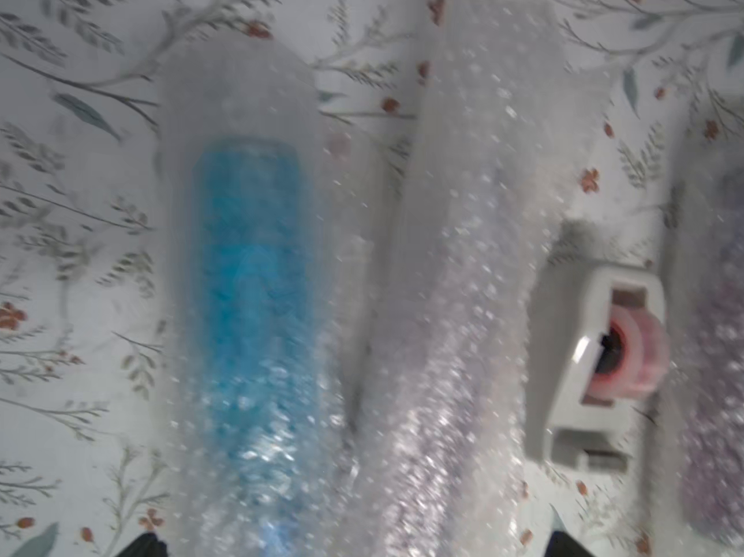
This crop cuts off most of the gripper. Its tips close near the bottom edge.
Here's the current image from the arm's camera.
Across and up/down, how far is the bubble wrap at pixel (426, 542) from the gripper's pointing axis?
3.5 cm to the right, 7.6 cm down
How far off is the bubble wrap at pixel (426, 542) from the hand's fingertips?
10.2 cm
